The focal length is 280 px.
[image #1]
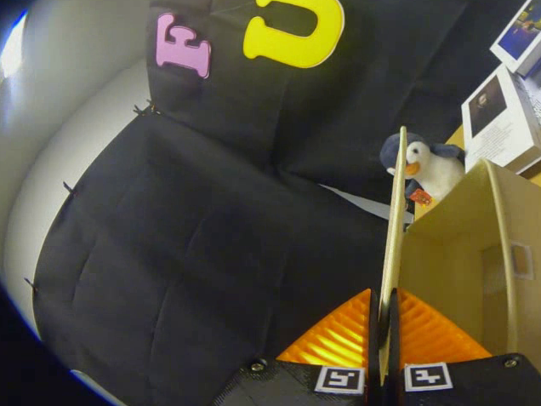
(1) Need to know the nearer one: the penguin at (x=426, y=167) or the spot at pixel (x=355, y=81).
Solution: The penguin at (x=426, y=167).
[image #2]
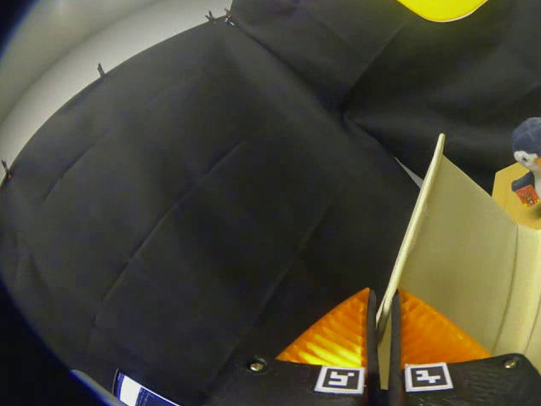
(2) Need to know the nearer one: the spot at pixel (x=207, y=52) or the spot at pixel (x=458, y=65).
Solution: The spot at pixel (x=458, y=65).
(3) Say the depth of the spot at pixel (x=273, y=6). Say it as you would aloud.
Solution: Seventy-seven centimetres.
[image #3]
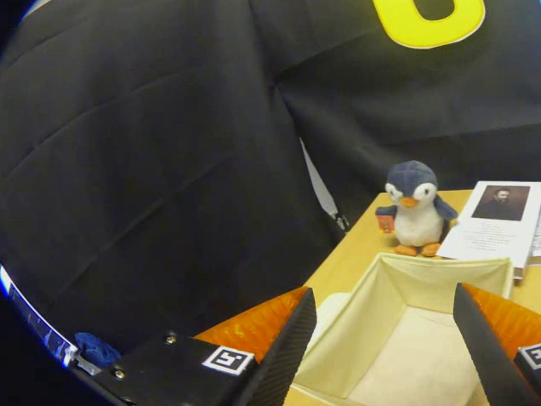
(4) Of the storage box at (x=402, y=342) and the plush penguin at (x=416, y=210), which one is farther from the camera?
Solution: The plush penguin.
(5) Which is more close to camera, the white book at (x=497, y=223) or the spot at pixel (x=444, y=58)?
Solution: The white book at (x=497, y=223).
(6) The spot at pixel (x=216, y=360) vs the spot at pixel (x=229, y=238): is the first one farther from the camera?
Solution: Nope.
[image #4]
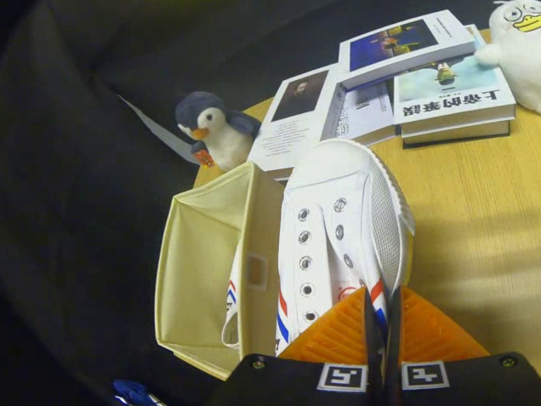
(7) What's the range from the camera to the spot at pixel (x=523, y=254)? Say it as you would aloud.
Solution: Twenty-one centimetres.
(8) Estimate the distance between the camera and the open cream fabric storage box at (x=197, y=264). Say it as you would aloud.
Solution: Forty-four centimetres.
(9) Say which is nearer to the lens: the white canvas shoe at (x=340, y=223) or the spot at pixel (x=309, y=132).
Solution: The white canvas shoe at (x=340, y=223).
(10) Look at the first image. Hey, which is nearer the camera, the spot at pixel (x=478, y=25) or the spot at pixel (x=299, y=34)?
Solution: The spot at pixel (x=478, y=25).
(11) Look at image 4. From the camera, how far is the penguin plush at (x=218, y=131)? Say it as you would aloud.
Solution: Fifty-four centimetres.
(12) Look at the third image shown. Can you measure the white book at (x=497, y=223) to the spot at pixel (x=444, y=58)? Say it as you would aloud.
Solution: Fifty-one centimetres.
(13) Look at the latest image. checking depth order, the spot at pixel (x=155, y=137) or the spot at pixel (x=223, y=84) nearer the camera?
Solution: The spot at pixel (x=223, y=84).
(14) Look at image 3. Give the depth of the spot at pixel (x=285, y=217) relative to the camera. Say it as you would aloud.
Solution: One hundred seven centimetres.
